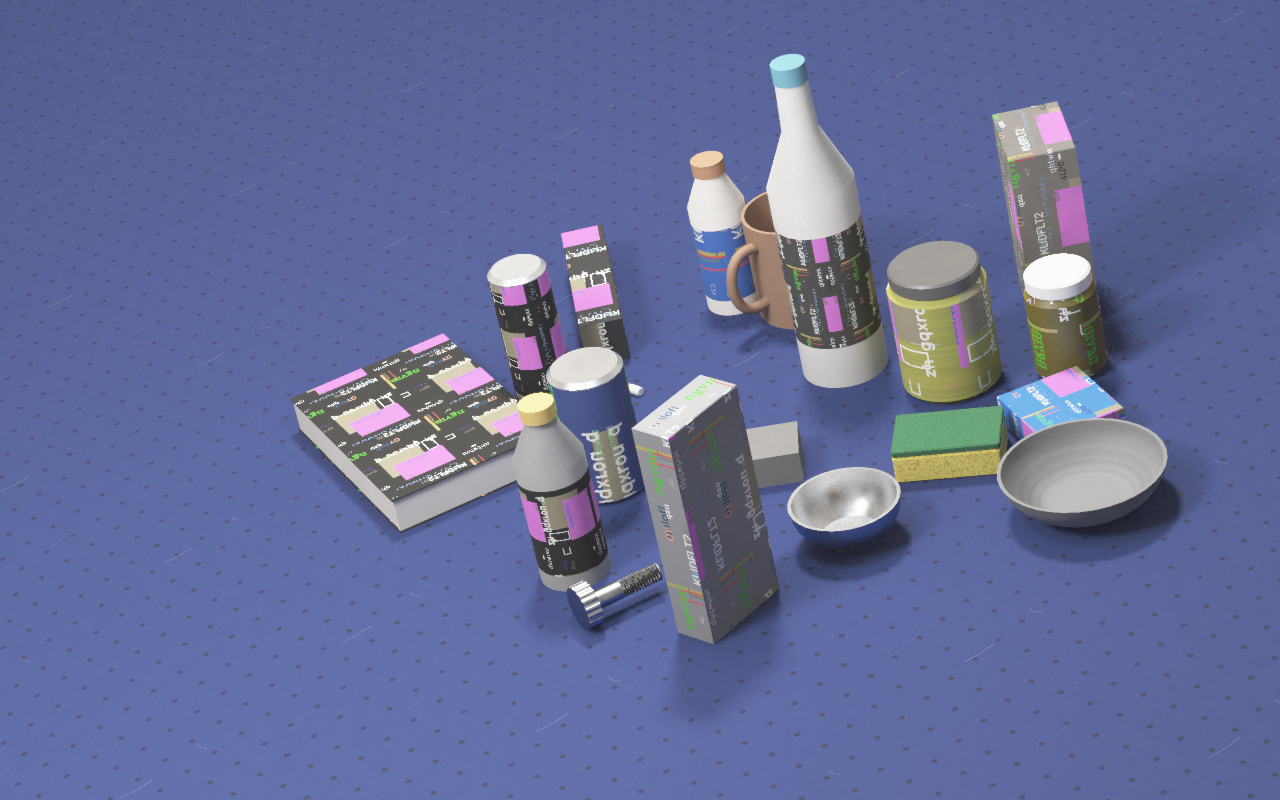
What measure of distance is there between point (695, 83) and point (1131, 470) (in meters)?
0.932

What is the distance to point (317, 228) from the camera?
3.838m

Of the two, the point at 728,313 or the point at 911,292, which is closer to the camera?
the point at 911,292

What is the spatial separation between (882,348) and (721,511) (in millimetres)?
389

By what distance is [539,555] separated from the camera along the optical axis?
10.472ft

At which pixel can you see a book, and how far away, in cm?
(416,431), 339.8 cm

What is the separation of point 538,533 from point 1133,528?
0.483 meters

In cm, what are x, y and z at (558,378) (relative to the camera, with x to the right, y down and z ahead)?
(-6.8, -1.8, 325.1)

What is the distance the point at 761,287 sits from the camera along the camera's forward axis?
137.32 inches

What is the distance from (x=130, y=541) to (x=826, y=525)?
2.075 ft

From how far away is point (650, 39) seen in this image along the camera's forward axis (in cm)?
405.8

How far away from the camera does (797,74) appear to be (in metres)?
3.259

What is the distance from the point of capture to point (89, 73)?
4.259m

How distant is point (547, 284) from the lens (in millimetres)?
3406

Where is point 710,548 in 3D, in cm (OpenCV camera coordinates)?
(5.6, 11.7, 306.0)

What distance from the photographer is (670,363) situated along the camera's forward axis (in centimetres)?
348.0

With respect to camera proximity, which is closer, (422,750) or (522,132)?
(422,750)

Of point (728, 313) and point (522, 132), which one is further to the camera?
point (522, 132)

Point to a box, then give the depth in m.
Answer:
[1041,185], 3.326 m
